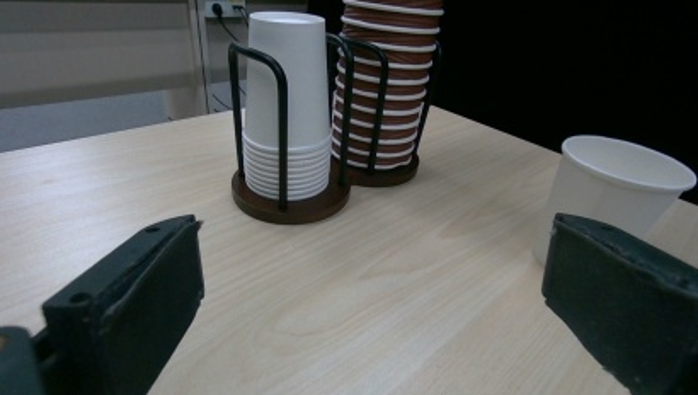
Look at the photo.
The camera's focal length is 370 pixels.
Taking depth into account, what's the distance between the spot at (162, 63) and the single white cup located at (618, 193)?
About 159.2 centimetres.

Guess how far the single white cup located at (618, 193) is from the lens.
About 22.5 centimetres.

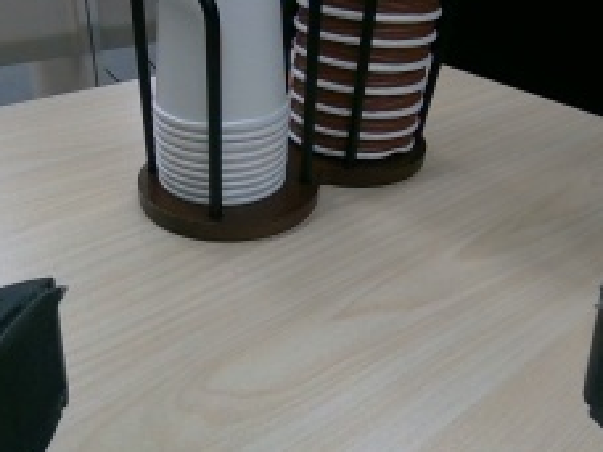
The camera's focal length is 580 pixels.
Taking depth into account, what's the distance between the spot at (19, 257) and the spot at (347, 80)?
About 20.4 centimetres.

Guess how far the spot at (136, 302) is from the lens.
About 25.8 centimetres.

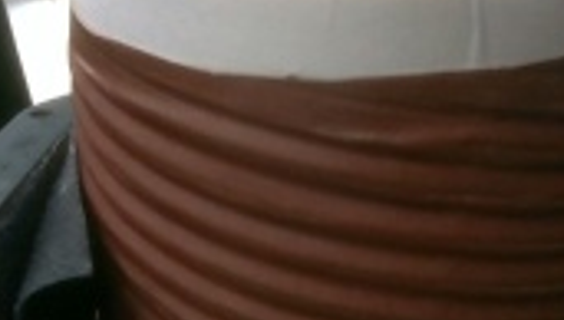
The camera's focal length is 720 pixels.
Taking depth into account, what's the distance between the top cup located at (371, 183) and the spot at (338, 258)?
About 0.7 centimetres.

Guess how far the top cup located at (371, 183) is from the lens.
About 6.0 centimetres.

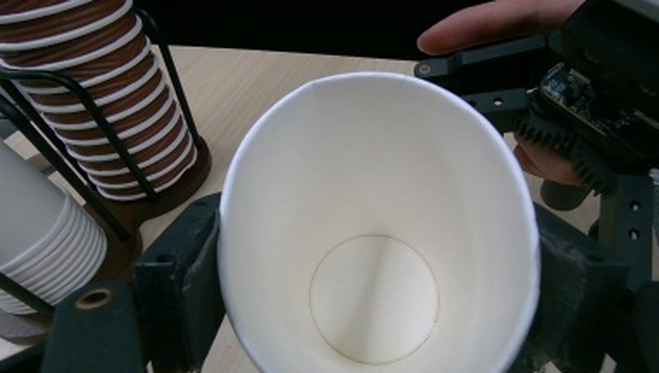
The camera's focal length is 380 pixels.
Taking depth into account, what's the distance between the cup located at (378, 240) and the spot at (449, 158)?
About 5.1 centimetres.

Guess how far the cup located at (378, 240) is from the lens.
About 12.8 centimetres.

